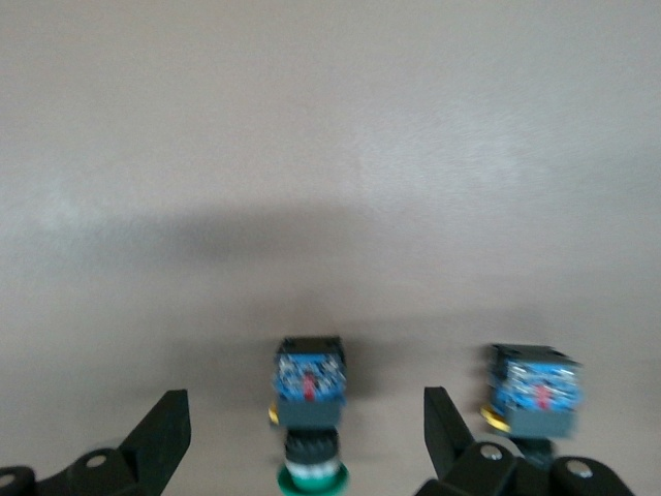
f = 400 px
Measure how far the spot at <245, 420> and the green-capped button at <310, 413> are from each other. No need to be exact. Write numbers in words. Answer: fifty-seven millimetres
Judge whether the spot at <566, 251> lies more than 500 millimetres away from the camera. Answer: nope
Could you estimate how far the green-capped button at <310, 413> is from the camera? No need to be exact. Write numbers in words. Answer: one hundred ninety-five millimetres
